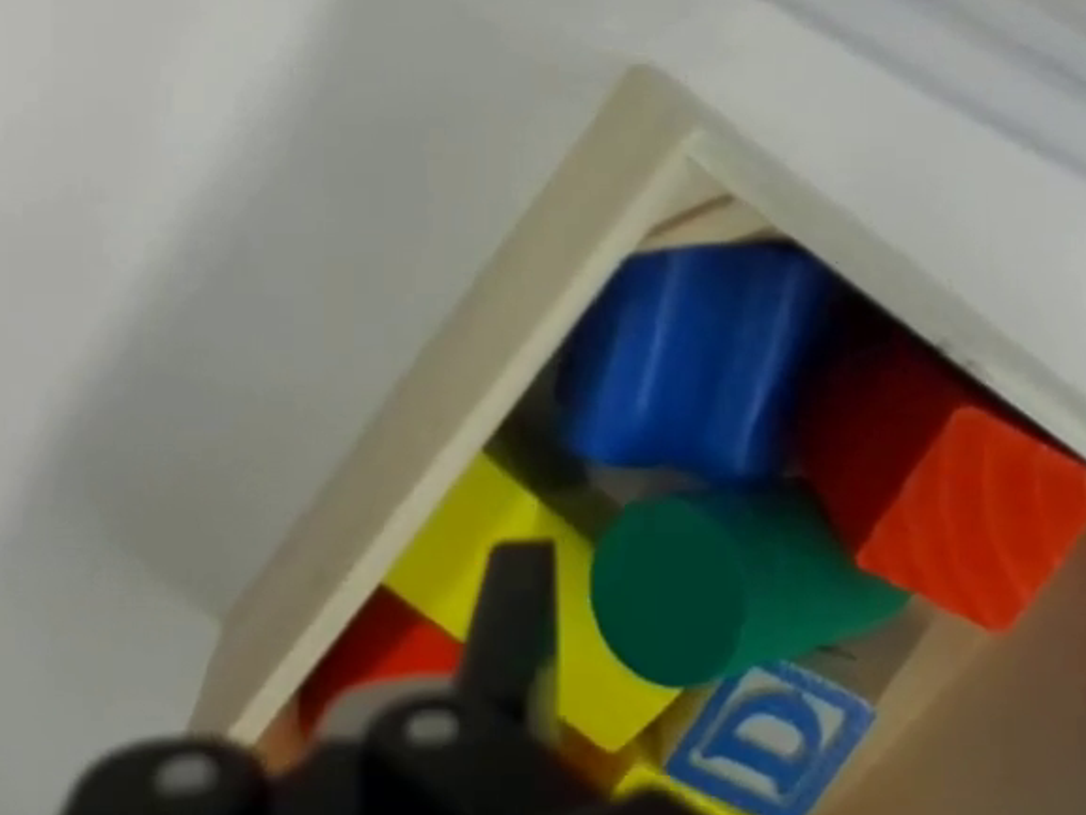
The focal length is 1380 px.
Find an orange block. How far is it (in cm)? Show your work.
Position in the image: (983, 520)
Opposite edges: (807, 392), (1053, 576)
Span in the image = √((1053 − 807)² + (576 − 392)²) = 307 px
True span ≈ 4.5 cm
Depth = focal length × true span / span in the image = 1380 × 4.5 / 307 = 20.2 cm
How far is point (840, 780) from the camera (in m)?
0.27
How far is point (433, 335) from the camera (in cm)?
24.1
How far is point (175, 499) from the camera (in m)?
0.25
